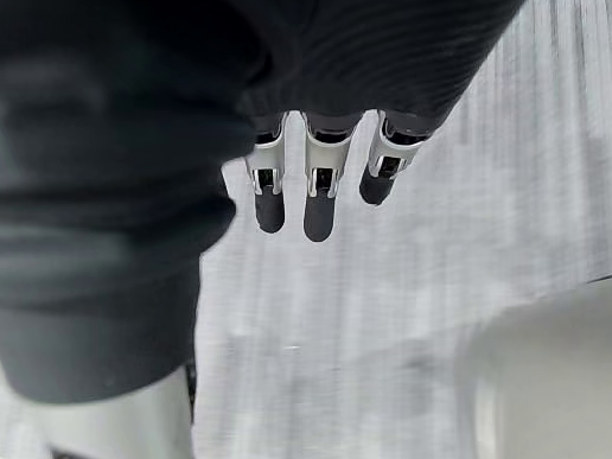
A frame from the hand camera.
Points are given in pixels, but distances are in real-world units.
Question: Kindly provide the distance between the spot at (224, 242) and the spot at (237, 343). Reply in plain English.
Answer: I get 6.6 inches.

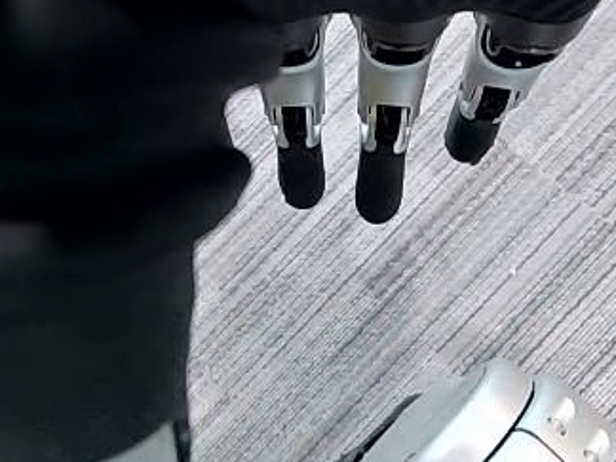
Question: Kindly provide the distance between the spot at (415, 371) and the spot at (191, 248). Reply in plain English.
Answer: I get 18.9 inches.

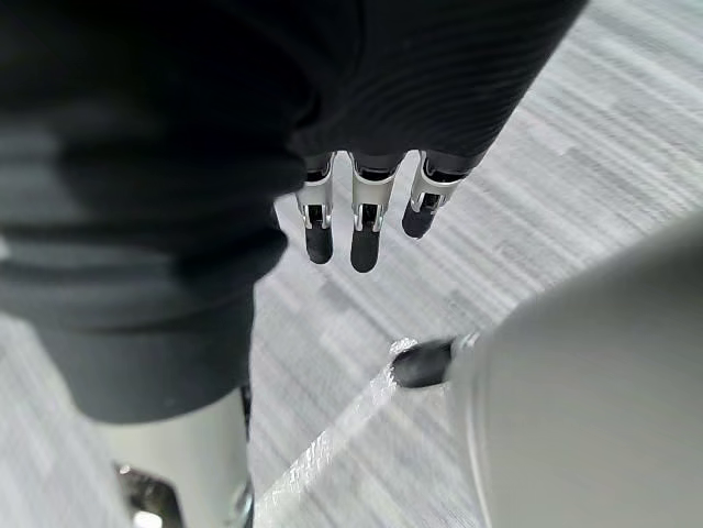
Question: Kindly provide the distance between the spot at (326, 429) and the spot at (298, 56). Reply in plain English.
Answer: I get 21.7 inches.

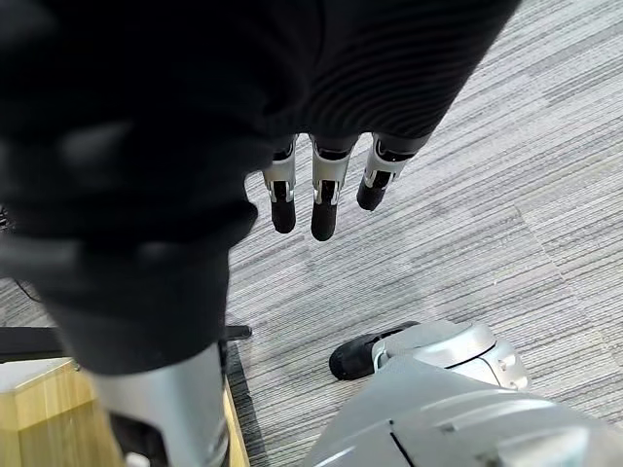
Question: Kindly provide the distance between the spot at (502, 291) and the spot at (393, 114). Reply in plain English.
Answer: I get 20.2 inches.

